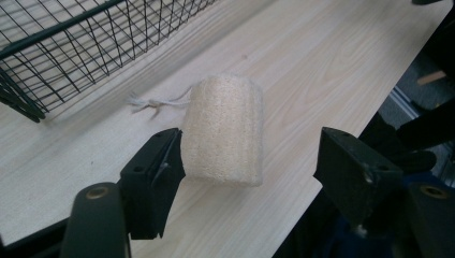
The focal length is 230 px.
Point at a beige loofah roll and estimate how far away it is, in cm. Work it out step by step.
Pixel: (221, 138)
Edge pixels: (222, 75), (222, 184)
Span in the image = 184 - 75 = 109 px
Physical span ≈ 7.8 cm
Distance from the camera = focal length × physical span / span in the image = 230 × 7.8 / 109 = 16.5 cm
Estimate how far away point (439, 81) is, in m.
1.33
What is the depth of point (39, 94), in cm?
18.4
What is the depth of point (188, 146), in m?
0.15
